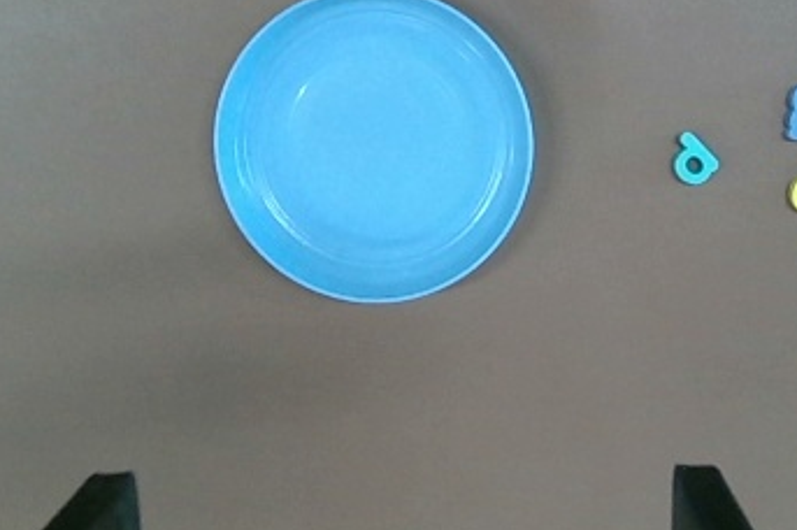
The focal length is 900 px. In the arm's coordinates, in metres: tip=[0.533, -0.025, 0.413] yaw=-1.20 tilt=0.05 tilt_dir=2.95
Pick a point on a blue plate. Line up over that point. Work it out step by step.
Blue plate: at (372, 145)
Where the gripper would land: (470, 156)
Offset right in the picture ≈ -0.063 m
Offset up in the picture ≈ 0.007 m
Picture right, in the arm's axes = (cos(yaw), sin(yaw)) = (cos(-1.20), sin(-1.20)) = (0.362, -0.932)
Picture up, in the arm's axes = (-sin(yaw), cos(yaw)) = (0.932, 0.362)
Move = offset right · picture right + offset up · picture up = -0.063 · (0.362, -0.932) + 0.007 · (0.932, 0.362) = (-0.016, 0.061) m
Target = tip + move = (0.533, -0.025) + (-0.016, 0.061) = (0.517, 0.036) m
Length of the move = √((-0.016)² + 0.061²) = 0.063 m
Lined up already (within 0.02 m)? 0.063 ≥ 0.02, so no
